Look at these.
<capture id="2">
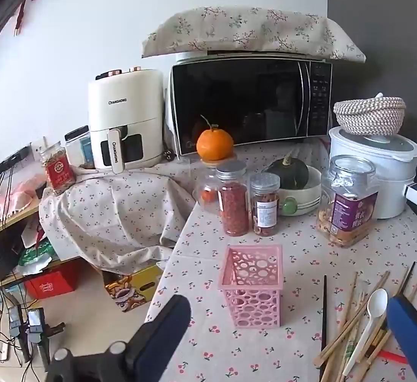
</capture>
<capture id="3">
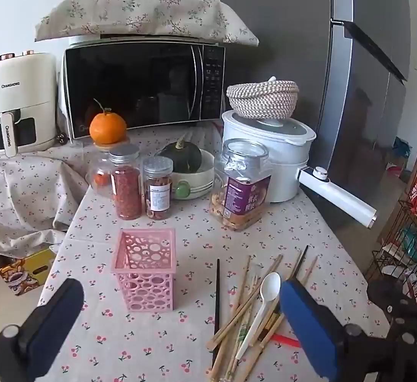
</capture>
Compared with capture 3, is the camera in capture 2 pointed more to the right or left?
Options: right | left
left
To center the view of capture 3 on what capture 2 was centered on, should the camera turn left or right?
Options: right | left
left
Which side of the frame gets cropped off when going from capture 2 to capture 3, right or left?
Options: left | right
left
